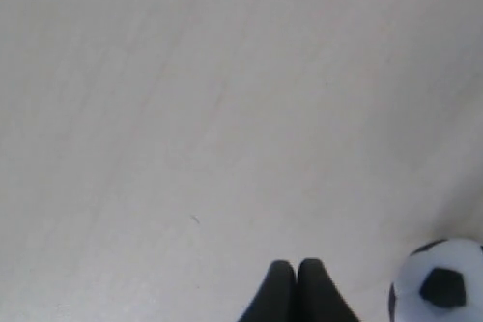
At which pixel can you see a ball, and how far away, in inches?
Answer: (463,310), 4.1 inches
